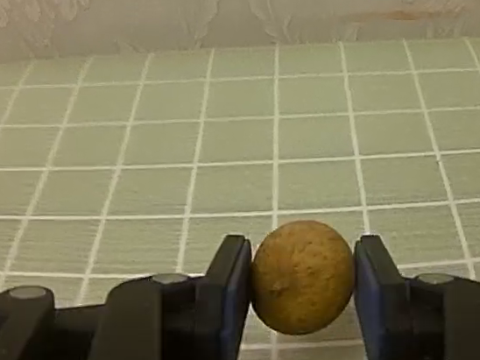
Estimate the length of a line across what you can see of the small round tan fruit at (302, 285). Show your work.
Real span: about 2.7 cm
Edge pixels: (302, 220), (302, 335)
Span in the image = 335 - 220 = 115 px
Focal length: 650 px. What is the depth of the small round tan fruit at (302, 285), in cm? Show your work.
Depth = focal length * real span / span in the image = 650 * 2.7 / 115 = 15.3 cm
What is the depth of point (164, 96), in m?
0.35
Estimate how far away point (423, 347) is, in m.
0.10
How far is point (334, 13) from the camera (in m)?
0.41
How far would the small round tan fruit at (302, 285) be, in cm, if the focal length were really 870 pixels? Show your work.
Depth = focal length * real span / span in the image = 870 * 2.7 / 115 = 20.4 cm
